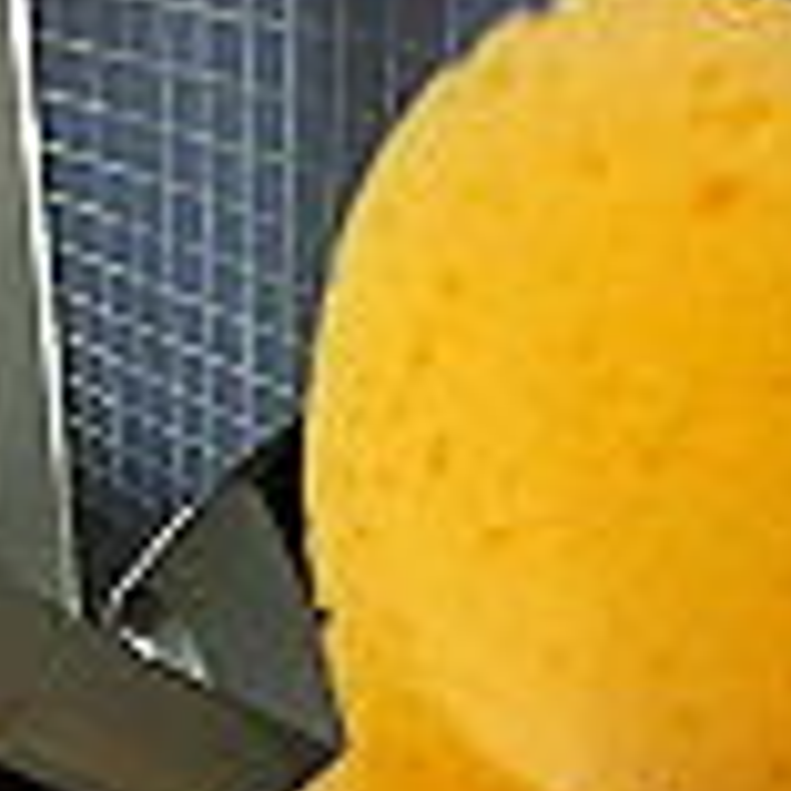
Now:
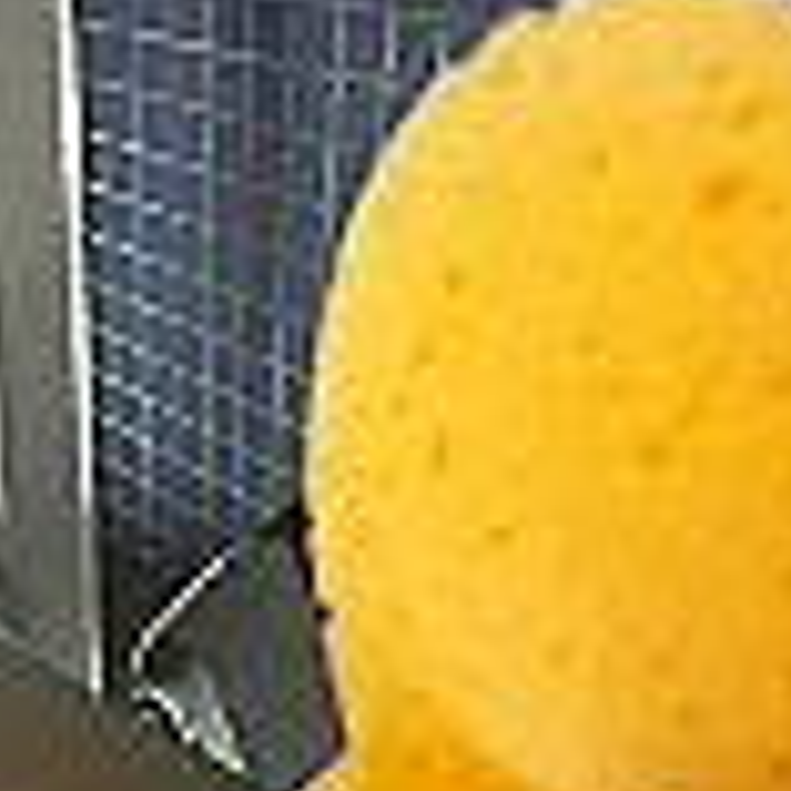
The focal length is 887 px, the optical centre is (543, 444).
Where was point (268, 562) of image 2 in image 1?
[237, 506]
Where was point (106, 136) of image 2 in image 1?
[64, 96]
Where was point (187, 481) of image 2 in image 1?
[158, 440]
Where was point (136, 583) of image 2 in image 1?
[111, 542]
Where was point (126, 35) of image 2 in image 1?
out of view
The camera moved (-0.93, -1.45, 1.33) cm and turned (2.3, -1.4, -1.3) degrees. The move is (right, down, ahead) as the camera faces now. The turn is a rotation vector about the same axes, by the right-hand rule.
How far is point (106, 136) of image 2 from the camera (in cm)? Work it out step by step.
Same point in image 1: (64, 96)
Lens distortion: small
Corrected for the turn = (64, 96) rotated by (-2.3, 1.4, 1.3) degrees = (106, 130)
Parallax in y = 130 - 136 = -6 px, too small to triangulate
Estimated depth: about 85.7 cm
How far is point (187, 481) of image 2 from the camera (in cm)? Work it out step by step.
Same point in image 1: (158, 440)
Lens distortion: small
Corrected for the turn = (158, 440) rotated by (-2.3, 1.4, 1.3) degrees = (183, 467)
Parallax in y = 467 - 481 = -14 px
Pixels from centre = 467 - 444 = 23 px
Depth = (focal length * move down - pixels from centre * move ahead) / parallax = (887 * (-1.45) - 23 * 1.33) / (-14) = (-1286.15 - 30.59) / (-14) = -1316.74 / (-14) = 94.1 cm
